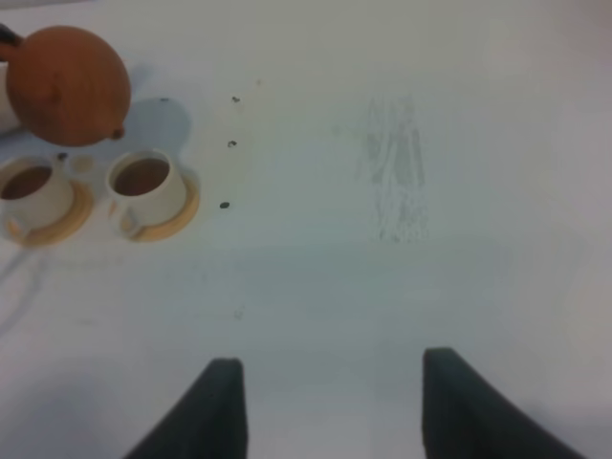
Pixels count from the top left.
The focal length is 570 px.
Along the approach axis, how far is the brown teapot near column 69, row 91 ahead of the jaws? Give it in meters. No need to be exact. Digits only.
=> 0.32
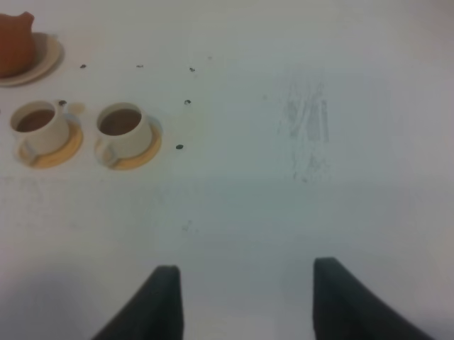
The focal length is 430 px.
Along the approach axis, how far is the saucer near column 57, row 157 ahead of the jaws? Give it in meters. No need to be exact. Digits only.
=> 0.35
